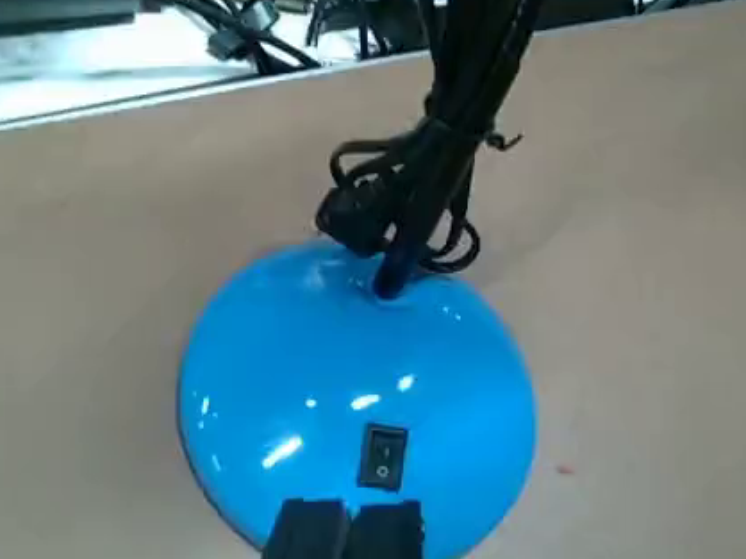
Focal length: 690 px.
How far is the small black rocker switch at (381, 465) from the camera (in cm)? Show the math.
Physical size ~ 2.1 cm
Endpoints: (378, 488), (387, 425)
Size in the image = sqrt((387 - 378)**2 + (488 - 425)**2) = 64 px
Distance = focal length * physical size / size in the image = 690 * 2.1 / 64 = 22.6 cm
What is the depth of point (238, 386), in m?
0.253
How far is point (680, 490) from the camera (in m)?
0.293
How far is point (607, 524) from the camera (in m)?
0.275
